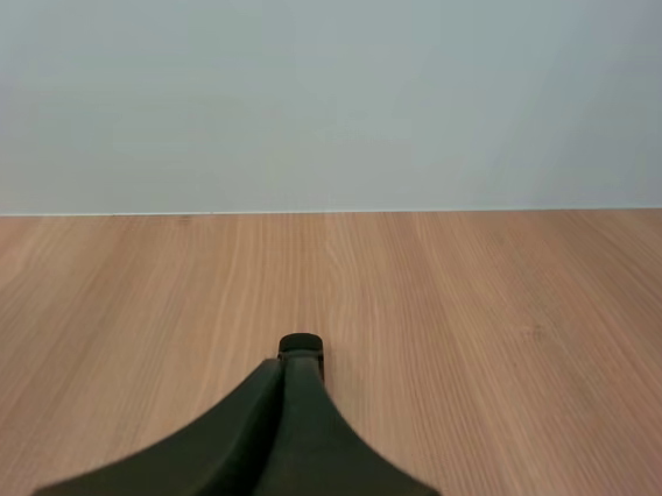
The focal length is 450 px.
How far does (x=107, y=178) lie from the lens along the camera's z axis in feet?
1.35

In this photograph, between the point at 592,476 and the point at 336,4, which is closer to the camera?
the point at 592,476

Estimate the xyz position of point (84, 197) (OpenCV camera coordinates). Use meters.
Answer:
(-0.229, -0.047, 0.422)

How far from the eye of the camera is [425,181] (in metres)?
0.42

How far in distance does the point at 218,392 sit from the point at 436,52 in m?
0.30

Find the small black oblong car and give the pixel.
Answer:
(300, 342)

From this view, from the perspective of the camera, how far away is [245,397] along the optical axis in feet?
0.29

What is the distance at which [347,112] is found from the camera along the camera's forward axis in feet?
1.26

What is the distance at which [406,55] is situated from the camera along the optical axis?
1.181 ft

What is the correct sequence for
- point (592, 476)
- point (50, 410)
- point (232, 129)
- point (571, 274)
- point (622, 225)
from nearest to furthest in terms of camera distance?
point (592, 476), point (50, 410), point (571, 274), point (232, 129), point (622, 225)

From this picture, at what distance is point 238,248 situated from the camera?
38.8 cm

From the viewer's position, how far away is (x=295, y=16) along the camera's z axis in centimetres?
34.1

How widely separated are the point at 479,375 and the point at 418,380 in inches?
1.51

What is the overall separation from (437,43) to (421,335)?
0.23 m

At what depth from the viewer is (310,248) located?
0.39 m

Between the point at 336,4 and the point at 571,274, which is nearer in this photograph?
the point at 336,4

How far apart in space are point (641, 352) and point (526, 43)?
248 millimetres

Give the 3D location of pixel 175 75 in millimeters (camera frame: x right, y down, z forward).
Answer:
(-124, -138, 362)
